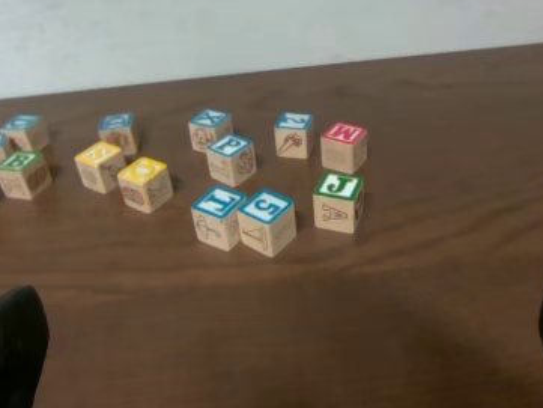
[request] From the camera's view, does the yellow-topped cube @ (145, 185) add to the count of things on the gripper's right side?
[reply] no
[request] Scanning sideways across the image, starting from which edge, left or right, would the yellow-topped cube @ (145, 185) turn up sooner?
[reply] left
